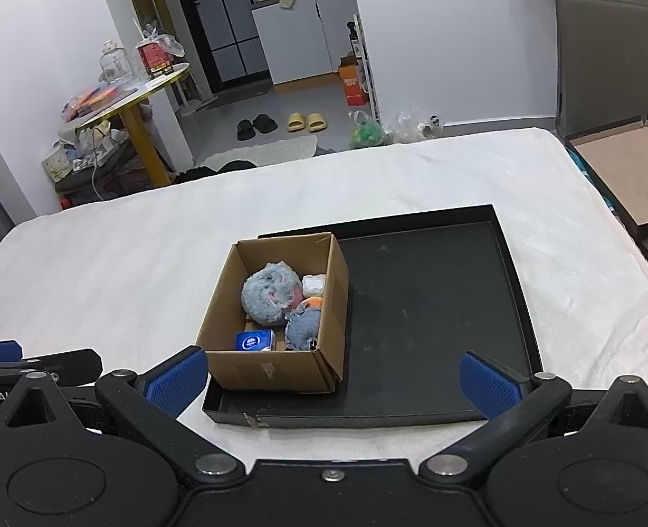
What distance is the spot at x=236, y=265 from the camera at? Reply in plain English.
Its depth is about 56.6 cm.
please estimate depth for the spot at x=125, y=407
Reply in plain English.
Roughly 6.9 cm from the viewpoint.
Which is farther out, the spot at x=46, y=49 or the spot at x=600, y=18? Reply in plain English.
The spot at x=46, y=49 is the more distant one.
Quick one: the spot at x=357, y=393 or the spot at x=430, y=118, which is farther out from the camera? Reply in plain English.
The spot at x=430, y=118, by depth.
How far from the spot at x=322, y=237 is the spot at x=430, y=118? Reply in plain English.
Estimated: 144.5 cm.
